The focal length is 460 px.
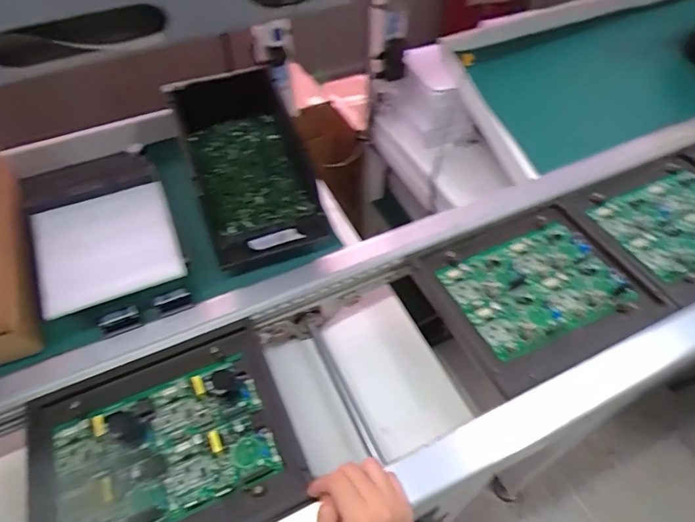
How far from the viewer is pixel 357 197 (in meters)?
1.202

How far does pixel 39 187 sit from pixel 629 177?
878 mm

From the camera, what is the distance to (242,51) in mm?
735

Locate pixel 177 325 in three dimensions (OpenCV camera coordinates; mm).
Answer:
(-213, 81, 583)

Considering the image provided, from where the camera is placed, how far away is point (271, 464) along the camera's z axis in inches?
19.28

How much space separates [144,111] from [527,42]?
0.702 m

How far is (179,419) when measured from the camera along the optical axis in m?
0.519

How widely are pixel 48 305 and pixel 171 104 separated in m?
0.317

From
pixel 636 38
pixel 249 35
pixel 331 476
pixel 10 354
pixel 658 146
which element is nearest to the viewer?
pixel 331 476

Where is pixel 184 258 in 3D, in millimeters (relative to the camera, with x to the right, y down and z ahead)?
(-211, -3, 603)

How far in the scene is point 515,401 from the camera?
0.525 metres

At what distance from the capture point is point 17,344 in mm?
529

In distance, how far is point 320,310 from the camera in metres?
0.669

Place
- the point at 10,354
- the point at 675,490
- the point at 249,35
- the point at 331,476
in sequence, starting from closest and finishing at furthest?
the point at 331,476
the point at 10,354
the point at 249,35
the point at 675,490

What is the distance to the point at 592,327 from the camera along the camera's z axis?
1.918 feet

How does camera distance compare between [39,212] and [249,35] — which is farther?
[249,35]

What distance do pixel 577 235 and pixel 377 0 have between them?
21.19 inches

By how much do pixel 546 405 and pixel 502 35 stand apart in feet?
2.290

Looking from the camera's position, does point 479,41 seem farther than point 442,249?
Yes

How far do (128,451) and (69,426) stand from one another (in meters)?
0.077

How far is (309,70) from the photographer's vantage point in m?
1.222

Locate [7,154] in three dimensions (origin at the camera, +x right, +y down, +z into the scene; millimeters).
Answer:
(-478, -150, 653)
